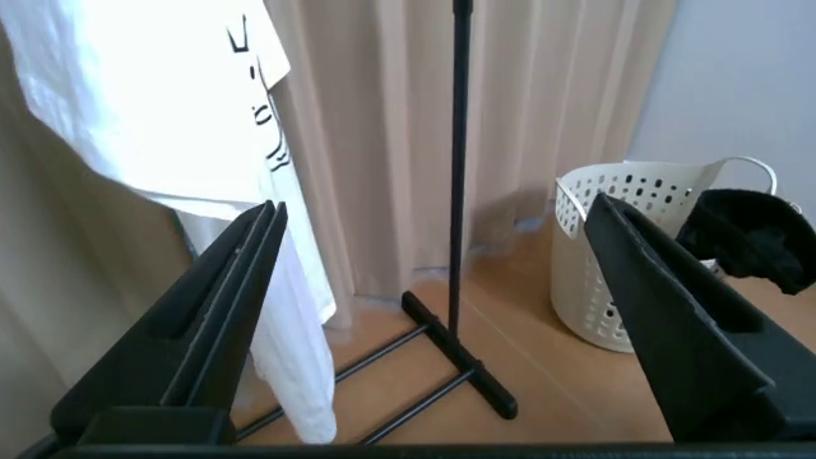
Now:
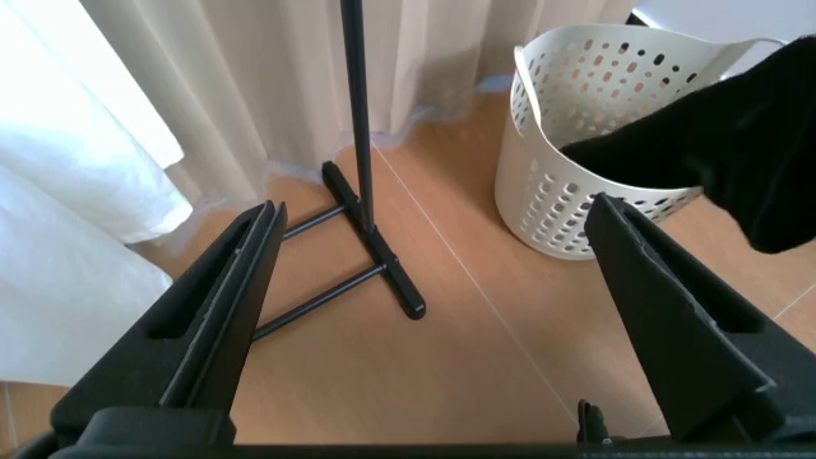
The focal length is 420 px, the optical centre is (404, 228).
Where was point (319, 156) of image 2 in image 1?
[401, 285]
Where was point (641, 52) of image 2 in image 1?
[643, 180]
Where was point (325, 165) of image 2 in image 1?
[405, 294]
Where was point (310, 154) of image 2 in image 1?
[395, 283]
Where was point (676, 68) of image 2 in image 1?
[674, 187]
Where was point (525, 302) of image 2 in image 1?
[607, 395]
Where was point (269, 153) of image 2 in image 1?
[358, 288]
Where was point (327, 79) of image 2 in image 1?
[408, 223]
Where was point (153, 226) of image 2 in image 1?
[315, 318]
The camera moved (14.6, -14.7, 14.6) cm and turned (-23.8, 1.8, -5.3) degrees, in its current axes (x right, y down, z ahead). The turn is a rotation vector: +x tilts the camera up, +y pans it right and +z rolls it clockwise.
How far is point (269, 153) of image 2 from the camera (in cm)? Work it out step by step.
Same point in image 1: (358, 288)
Lens distortion: small
With the camera's turn undone = (358, 288) rotated by (23.8, -1.8, 5.3) degrees = (346, 105)
Disparity in x = 346 − 269 = 77 px
Pixels from centre = 346 − 404 = -58 px
Depth = (focal length × move right − pixels from centre × move ahead) / disparity = (420 × 14.6 − (-58) × 14.6) / 77 = (6132 − (-846.8)) / 77 = 6978.8 / 77 = 90.6 cm
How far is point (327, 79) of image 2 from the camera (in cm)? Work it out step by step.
Same point in image 1: (408, 223)
Lens distortion: small
With the camera's turn undone = (408, 223) rotated by (23.8, -1.8, 5.3) degrees = (404, 37)
Disparity in x = 404 − 327 = 77 px
Pixels from centre = 404 − 404 = 0 px
Depth = (focal length × move right − pixels from centre × move ahead) / disparity = (420 × 14.6 − 0 × 14.6) / 77 = (6132 − 0) / 77 = 6132 / 77 = 79.6 cm
